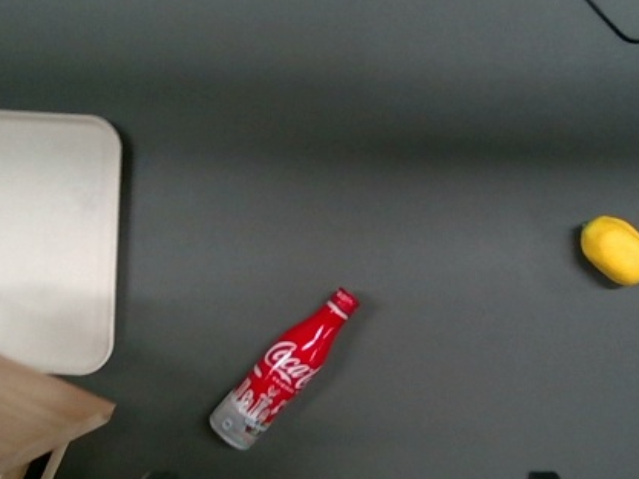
1. Report the depth value at the surface at (46, 222).
Approx. 25.8 inches.
2. Please tell me the depth of the surface at (457, 305) as seen from the camera.
Approx. 24.1 inches.
3. How far do you reckon the surface at (267, 316) is from the surface at (500, 120)?
Approx. 12.7 inches.
4. What is the distance between the camera and the surface at (416, 181)?
Approx. 24.5 inches.
